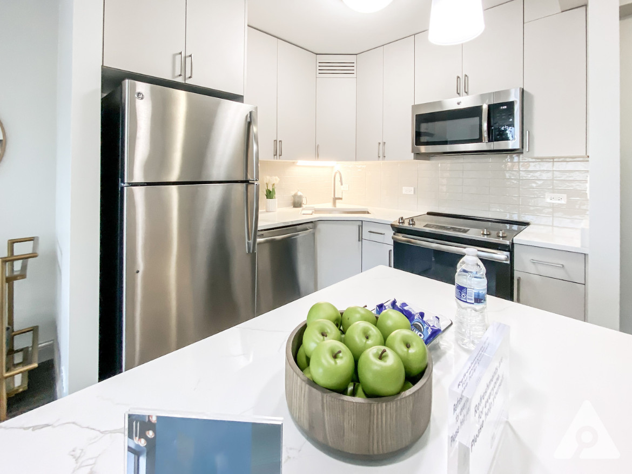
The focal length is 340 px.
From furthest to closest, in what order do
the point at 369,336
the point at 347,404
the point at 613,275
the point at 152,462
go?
1. the point at 613,275
2. the point at 369,336
3. the point at 347,404
4. the point at 152,462

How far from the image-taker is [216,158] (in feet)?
6.28

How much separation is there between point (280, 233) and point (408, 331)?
6.83 ft

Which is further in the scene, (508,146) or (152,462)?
(508,146)

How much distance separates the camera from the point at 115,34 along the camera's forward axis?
1666 mm

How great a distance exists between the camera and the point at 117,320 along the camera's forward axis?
5.57ft

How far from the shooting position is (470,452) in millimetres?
428

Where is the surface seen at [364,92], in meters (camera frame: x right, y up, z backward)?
(0.46, 1.37, -3.18)

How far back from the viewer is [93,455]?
509 millimetres

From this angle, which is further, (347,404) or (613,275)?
(613,275)

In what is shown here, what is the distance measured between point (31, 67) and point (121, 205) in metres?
1.35

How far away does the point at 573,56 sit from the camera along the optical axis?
204 centimetres

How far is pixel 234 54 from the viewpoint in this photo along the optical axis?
219cm

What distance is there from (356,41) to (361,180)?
1.32 metres

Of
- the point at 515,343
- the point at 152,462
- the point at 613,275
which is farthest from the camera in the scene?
the point at 613,275

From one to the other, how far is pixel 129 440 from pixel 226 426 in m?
0.11

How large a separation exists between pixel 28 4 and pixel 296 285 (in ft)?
8.39

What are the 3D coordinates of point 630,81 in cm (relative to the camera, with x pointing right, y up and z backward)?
(164, 81, -176)

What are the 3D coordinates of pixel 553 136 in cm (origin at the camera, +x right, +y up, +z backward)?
(151, 64, -214)

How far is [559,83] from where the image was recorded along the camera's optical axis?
2.10 metres

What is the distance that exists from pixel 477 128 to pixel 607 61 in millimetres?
852

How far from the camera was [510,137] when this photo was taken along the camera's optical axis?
7.38 ft

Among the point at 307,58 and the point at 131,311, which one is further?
the point at 307,58
